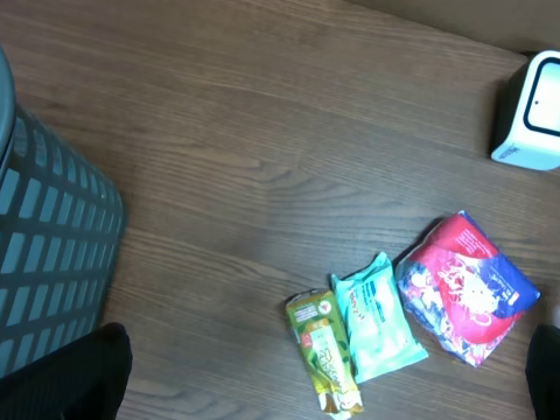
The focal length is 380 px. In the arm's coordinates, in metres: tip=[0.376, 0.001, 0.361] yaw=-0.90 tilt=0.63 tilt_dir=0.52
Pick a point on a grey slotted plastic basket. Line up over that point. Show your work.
Grey slotted plastic basket: at (36, 219)
Spot straight below the gripper: (288, 290)
Offset right in the picture ~ -0.175 m
Offset up in the picture ~ 0.053 m
Picture right, in the arm's axes = (cos(yaw), sin(yaw)) = (cos(-0.90), sin(-0.90)) = (0.622, -0.783)
Picture up, in the arm's axes = (-sin(yaw), cos(yaw)) = (0.783, 0.622)
Move = offset right * picture right + offset up * picture up = -0.175 * (0.622, -0.783) + 0.053 * (0.783, 0.622) = (-0.067, 0.170) m
Target = tip + move = (0.376, 0.001) + (-0.067, 0.170) = (0.309, 0.171) m
Length of the move = sqrt((-0.067)**2 + 0.170**2) = 0.183 m
Lined up before the move (within 0.02 m)? 0.183 >= 0.02, so no
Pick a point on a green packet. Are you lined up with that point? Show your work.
Green packet: at (386, 349)
Spot straight below the gripper: (288, 290)
Offset right in the picture ~ 0.113 m
Offset up in the picture ~ -0.064 m
Picture right, in the arm's axes = (cos(yaw), sin(yaw)) = (cos(-0.90), sin(-0.90)) = (0.622, -0.783)
Picture up, in the arm's axes = (-sin(yaw), cos(yaw)) = (0.783, 0.622)
Move = offset right * picture right + offset up * picture up = 0.113 * (0.622, -0.783) + (-0.064) * (0.783, 0.622) = (0.020, -0.128) m
Target = tip + move = (0.376, 0.001) + (0.020, -0.128) = (0.396, -0.127) m
Length of the move = sqrt(0.020**2 + (-0.128)**2) = 0.130 m
Lined up (within 0.02 m)? 0.130 >= 0.02, so no
